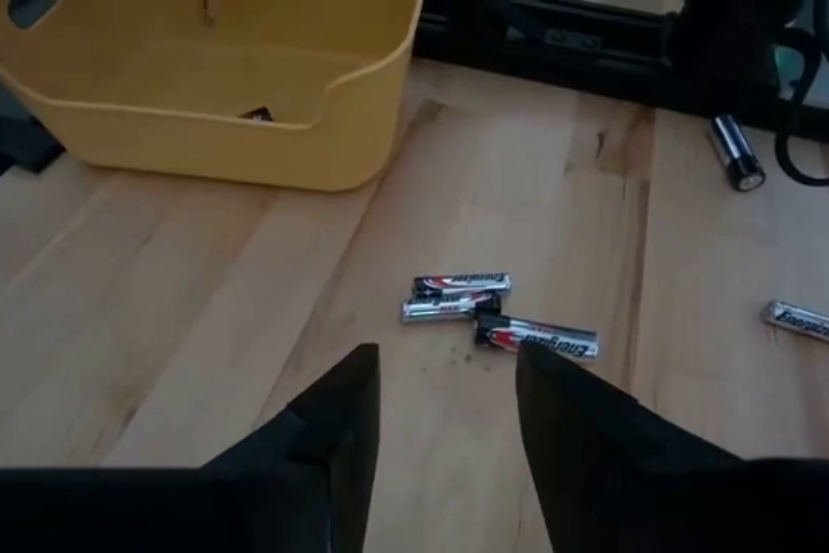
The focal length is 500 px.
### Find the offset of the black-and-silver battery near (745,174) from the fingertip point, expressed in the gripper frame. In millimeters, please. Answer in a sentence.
In gripper coordinates, the offset from the fingertips to the black-and-silver battery near (745,174) is 177 mm right, 15 mm up and 170 mm forward.

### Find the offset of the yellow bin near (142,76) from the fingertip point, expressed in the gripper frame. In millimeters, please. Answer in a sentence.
In gripper coordinates, the offset from the fingertips to the yellow bin is 168 mm left, 64 mm up and 245 mm forward.

